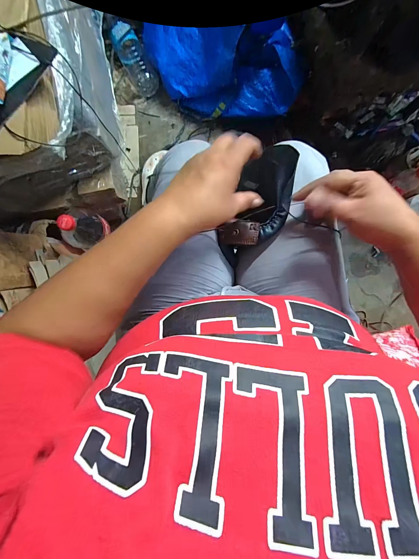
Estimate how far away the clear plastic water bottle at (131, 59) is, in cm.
76.3
